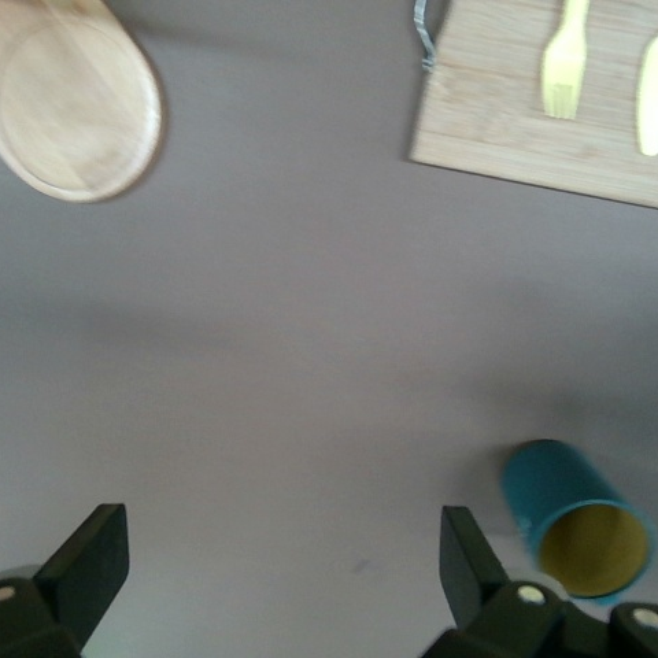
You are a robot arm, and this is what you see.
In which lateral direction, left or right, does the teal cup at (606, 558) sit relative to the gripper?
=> Right
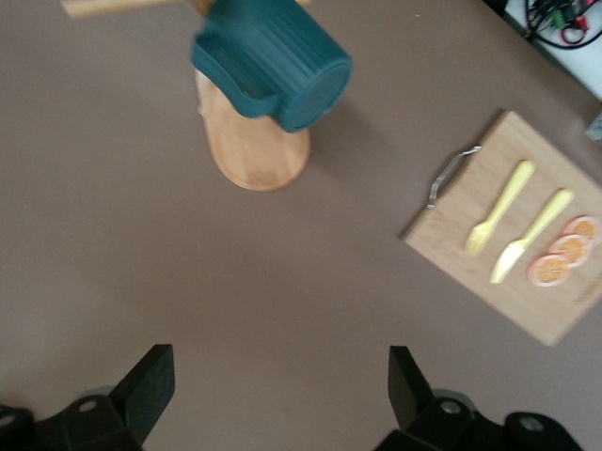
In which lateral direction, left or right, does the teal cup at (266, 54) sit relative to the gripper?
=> Left
